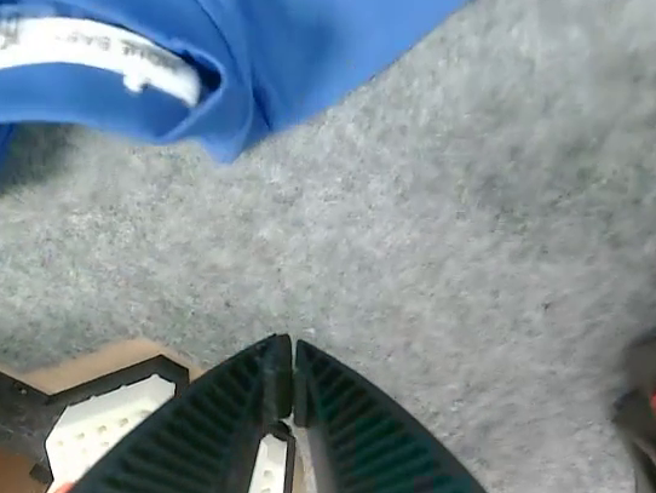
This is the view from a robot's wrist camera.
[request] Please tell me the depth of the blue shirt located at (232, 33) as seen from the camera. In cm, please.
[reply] Its depth is about 15.7cm.
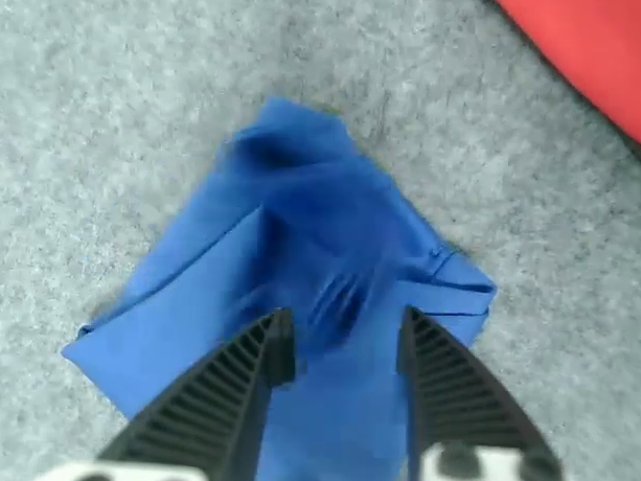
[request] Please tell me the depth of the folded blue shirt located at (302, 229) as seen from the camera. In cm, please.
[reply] Its depth is about 21.2cm.
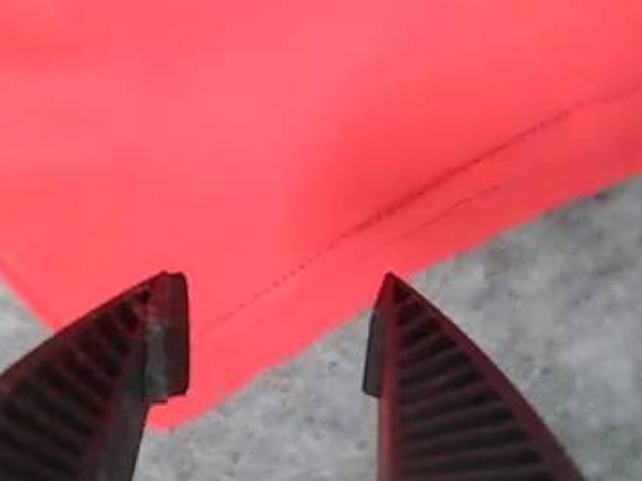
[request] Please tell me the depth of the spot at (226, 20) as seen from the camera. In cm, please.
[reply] Its depth is about 15.7cm.
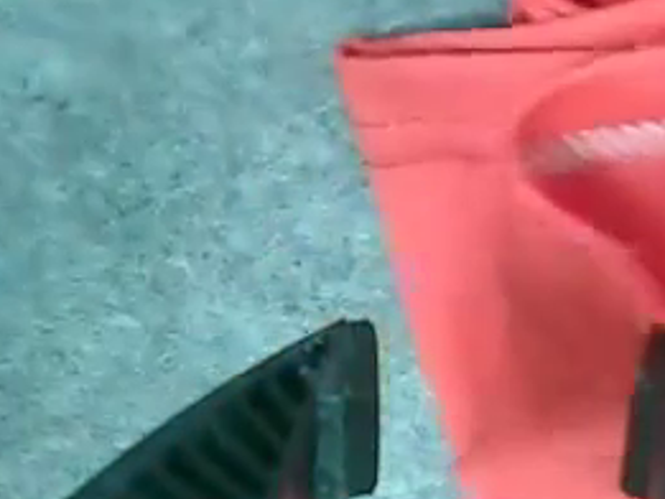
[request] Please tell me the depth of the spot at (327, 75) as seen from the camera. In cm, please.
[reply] Its depth is about 17.2cm.
